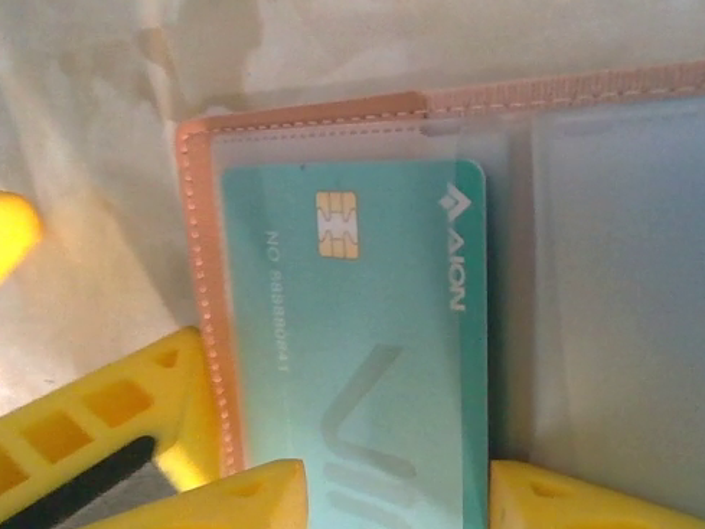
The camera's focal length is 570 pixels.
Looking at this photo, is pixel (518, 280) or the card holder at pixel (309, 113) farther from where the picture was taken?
Farther: the card holder at pixel (309, 113)
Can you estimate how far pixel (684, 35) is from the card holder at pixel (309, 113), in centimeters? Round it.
I get 6 cm.
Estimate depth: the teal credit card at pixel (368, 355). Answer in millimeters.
95 mm or so.
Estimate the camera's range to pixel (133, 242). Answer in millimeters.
It's roughly 148 mm from the lens.
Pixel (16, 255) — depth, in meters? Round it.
Its depth is about 0.18 m.
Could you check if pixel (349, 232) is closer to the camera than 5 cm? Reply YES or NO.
NO
